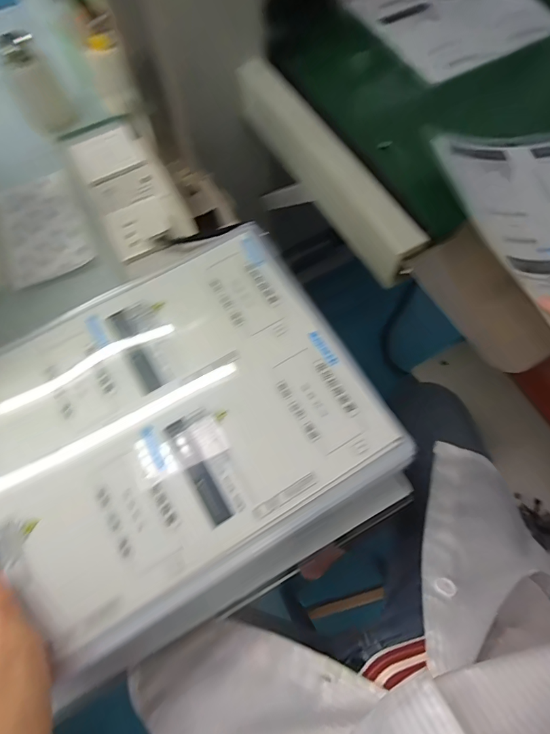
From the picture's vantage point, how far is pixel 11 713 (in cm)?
23.6

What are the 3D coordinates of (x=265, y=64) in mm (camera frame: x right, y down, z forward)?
(-15, -448, 587)

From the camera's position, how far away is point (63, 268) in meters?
0.504

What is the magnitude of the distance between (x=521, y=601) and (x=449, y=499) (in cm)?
11.3

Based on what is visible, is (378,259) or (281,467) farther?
(378,259)

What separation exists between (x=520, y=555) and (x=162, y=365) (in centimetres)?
45.7

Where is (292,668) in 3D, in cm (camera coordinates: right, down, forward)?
(1.6, 27.6, 36.3)

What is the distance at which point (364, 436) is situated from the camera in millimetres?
350

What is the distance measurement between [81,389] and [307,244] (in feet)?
2.218

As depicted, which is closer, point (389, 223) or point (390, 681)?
point (390, 681)

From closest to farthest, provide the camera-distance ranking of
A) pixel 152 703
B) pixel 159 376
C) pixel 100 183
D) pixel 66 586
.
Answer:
pixel 66 586
pixel 159 376
pixel 152 703
pixel 100 183

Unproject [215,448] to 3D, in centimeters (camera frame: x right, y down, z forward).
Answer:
(-5.2, 7.2, 34.8)

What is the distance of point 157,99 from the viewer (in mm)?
473

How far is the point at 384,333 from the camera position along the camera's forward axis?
3.072 ft

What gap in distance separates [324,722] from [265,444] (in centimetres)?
22.9

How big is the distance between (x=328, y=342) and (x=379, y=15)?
2.193 feet

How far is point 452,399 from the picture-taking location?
2.031 feet

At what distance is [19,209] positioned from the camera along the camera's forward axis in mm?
524

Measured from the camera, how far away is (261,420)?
35.6 centimetres

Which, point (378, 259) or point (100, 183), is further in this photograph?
point (100, 183)

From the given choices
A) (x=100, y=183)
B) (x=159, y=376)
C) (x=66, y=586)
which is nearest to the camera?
(x=66, y=586)

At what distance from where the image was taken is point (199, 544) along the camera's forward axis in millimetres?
319

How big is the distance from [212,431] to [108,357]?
12.7 centimetres
